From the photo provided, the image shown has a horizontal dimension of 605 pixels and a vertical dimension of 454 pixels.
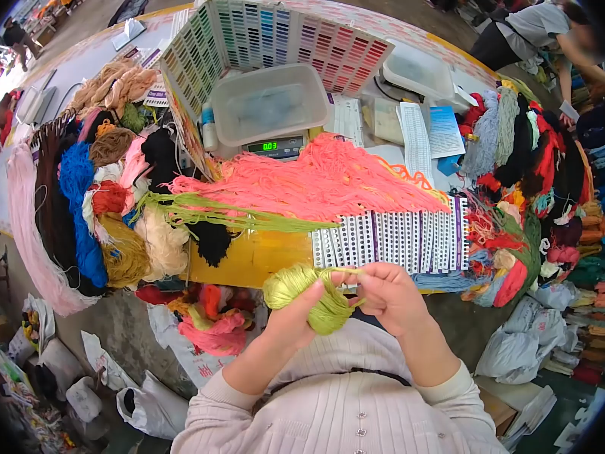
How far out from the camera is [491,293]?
658mm

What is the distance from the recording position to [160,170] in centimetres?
49.6

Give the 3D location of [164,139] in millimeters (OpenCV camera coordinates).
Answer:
(-356, -224, 492)

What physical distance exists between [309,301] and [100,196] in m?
0.510

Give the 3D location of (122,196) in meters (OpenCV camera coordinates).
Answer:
(-0.433, -0.071, 0.433)

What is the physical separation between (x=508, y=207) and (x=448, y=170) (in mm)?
347

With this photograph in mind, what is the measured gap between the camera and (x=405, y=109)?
2.043ft

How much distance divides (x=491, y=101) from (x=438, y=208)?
541 millimetres

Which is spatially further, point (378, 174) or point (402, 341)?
point (378, 174)

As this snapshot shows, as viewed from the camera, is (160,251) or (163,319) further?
(163,319)

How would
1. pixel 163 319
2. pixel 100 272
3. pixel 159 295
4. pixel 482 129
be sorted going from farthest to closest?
pixel 163 319 > pixel 159 295 > pixel 482 129 > pixel 100 272

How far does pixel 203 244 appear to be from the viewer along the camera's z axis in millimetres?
591

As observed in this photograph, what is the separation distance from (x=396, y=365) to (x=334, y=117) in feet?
2.116

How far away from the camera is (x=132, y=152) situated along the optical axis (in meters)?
0.475

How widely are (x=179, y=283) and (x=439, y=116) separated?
3.340 feet

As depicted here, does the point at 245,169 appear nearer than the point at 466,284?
Yes

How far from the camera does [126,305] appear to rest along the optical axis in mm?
1095

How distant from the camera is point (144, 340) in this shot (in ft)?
3.580

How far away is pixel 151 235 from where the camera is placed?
0.485 m

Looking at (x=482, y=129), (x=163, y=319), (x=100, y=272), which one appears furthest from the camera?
(x=163, y=319)

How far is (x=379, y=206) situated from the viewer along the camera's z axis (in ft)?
2.016

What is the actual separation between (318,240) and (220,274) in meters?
0.293

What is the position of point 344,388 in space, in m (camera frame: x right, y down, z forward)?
(0.054, 0.206, 0.242)
